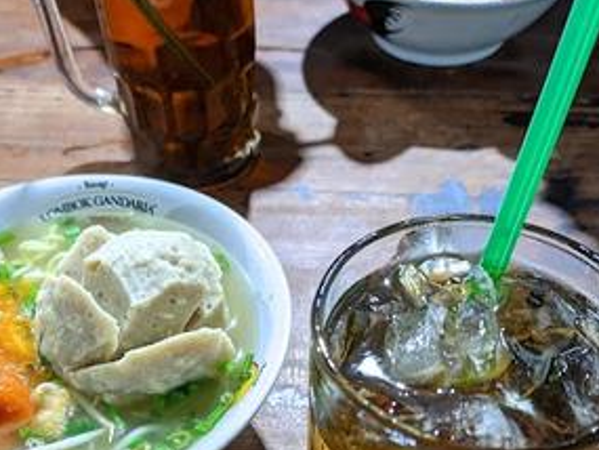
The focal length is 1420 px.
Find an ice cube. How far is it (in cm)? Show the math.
Pixel: (417, 345)
Opposite edges: (410, 383), (423, 308)
Apparent size = √((423 - 410)² + (383 - 308)²) = 76 px
Actual size ≈ 2.2 cm
Depth = focal length · actual size / apparent size = 1420 · 2.2 / 76 = 41.1 cm
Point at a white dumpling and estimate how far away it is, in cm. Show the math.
Pixel: (158, 366)
Opposite edges: (76, 387), (232, 345)
Apparent size = √((232 - 76)² + (387 - 345)²) = 162 px
Actual size ≈ 5.6 cm
Depth = focal length · actual size / apparent size = 1420 · 5.6 / 162 = 49.1 cm
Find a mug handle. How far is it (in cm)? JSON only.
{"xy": [53, 13], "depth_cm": 61.5}
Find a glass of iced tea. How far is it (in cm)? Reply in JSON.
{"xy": [457, 436], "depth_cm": 38.7}
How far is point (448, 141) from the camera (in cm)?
64.0
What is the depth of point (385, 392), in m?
0.399
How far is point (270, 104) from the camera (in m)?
0.672
